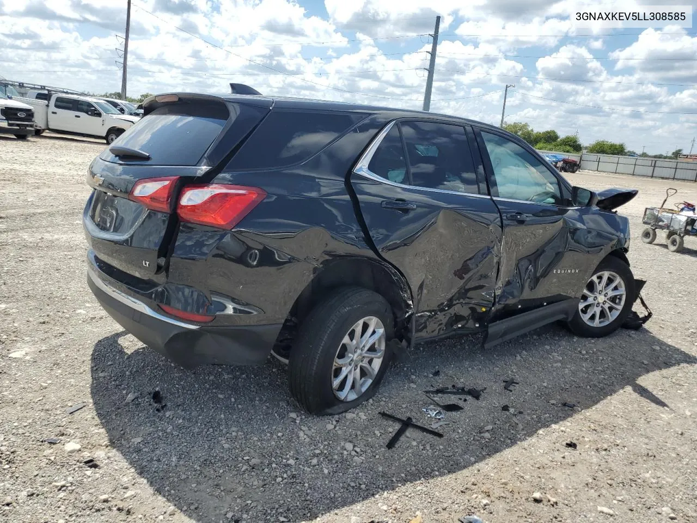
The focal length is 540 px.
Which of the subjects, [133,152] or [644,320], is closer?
[133,152]

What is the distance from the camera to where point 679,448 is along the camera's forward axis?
11.1 ft

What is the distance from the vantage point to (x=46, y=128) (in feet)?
76.4

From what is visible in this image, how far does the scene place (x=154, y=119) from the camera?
3.37 meters

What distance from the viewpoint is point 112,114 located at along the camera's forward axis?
2338 centimetres

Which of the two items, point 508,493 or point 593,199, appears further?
point 593,199

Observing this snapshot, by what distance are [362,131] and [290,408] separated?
5.73 feet

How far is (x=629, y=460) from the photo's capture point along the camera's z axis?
3188 millimetres

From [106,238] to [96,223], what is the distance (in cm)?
25

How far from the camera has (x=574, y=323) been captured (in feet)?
16.3

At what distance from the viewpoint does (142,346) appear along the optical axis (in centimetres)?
403

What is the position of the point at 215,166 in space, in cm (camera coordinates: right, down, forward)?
(-66, -47, 271)

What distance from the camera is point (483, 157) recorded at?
12.8 feet

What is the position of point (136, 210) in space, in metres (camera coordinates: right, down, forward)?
(-1.11, -0.27, 2.84)

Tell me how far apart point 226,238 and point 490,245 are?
1.97 metres

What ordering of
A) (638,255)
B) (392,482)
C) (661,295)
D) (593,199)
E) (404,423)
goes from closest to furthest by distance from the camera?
1. (392,482)
2. (404,423)
3. (593,199)
4. (661,295)
5. (638,255)

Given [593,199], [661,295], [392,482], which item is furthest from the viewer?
[661,295]

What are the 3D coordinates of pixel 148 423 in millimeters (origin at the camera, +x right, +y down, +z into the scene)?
(-1138, 920, 3096)

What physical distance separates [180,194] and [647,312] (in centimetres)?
520

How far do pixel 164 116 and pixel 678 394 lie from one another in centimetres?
419

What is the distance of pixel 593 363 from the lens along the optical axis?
15.0ft

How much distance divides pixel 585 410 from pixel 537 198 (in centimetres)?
162
